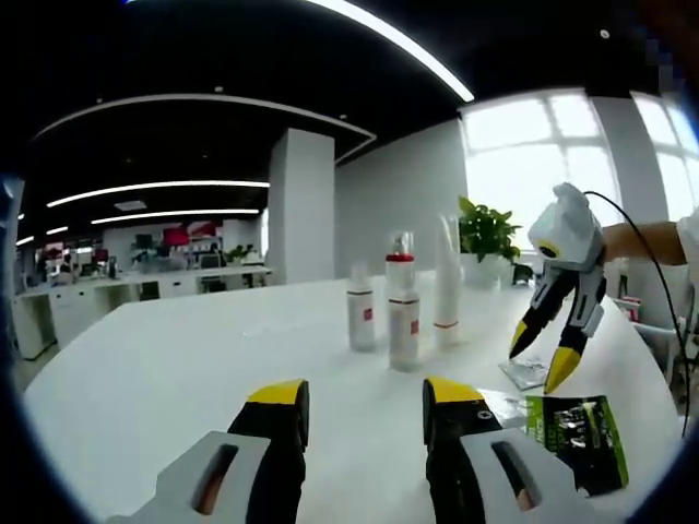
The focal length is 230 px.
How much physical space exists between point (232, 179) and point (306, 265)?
9.160ft

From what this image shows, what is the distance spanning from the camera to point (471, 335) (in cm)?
34.7

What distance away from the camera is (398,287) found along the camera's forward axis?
0.253 metres

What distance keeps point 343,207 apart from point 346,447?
4059mm

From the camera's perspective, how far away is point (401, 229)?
3.008 metres

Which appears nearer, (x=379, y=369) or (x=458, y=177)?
(x=379, y=369)

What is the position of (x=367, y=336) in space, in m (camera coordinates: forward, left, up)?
(0.316, -0.010, -0.085)

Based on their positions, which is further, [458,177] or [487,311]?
[458,177]

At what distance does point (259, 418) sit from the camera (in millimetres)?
66

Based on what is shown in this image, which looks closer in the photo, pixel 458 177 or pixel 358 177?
pixel 458 177

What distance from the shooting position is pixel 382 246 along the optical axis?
329.5cm

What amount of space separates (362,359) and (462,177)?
2.558m

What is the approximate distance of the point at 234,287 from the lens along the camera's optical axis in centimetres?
385.4

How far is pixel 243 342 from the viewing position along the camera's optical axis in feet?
1.096

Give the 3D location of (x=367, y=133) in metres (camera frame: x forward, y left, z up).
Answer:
(2.872, -0.100, 2.032)

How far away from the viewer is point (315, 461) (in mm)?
119

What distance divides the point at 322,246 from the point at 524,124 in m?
2.836

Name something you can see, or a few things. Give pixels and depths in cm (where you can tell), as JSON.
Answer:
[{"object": "white table", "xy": [164, 371]}, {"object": "tall white tube", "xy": [447, 278], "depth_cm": 29.9}, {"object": "potted plant", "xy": [487, 231], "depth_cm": 81.3}, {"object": "small clear bottle", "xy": [360, 308]}, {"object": "red-collared spray bottle", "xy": [403, 309], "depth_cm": 24.7}, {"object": "small clear sachet", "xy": [525, 373]}]
